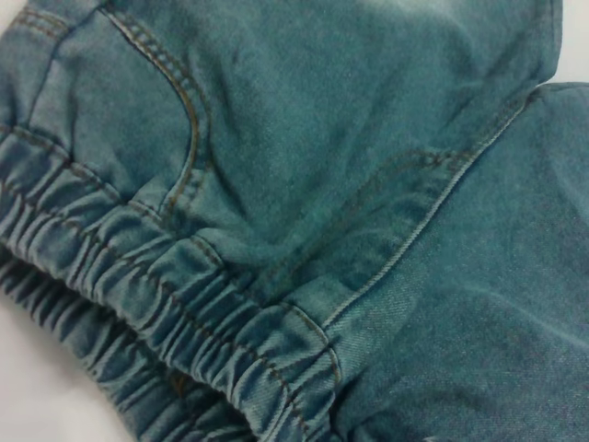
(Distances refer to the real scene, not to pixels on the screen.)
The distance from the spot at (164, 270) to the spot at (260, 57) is 0.128m.
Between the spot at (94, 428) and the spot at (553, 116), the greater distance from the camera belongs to the spot at (553, 116).
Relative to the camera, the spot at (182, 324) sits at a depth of 0.200m.
